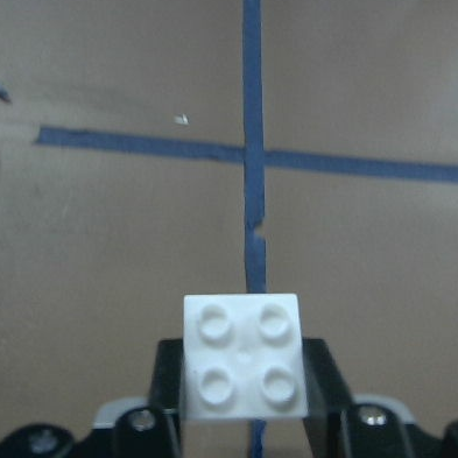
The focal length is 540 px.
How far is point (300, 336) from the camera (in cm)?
14.9
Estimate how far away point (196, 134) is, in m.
0.265
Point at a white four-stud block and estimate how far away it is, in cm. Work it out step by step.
Pixel: (244, 373)
Endpoints: (243, 295), (246, 418)
Apparent size = √((246 − 243)² + (418 − 295)²) = 123 px
Physical size ≈ 3.2 cm
Depth = focal length × physical size ÷ apparent size = 540 × 3.2 ÷ 123 = 14.0 cm
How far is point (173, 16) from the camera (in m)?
0.293
